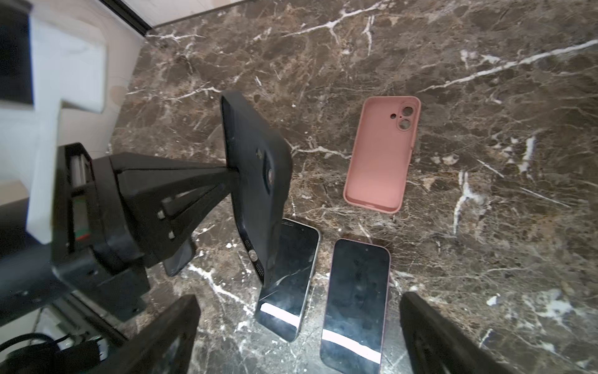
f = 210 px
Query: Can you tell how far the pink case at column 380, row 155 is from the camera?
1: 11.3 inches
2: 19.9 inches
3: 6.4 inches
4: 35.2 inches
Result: 1
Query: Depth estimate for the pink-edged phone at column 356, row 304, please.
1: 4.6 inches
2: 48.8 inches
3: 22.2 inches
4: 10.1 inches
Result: 4
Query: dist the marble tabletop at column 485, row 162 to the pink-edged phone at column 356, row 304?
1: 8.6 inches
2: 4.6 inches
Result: 1
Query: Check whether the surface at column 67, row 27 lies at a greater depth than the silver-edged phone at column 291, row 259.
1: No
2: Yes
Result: 1
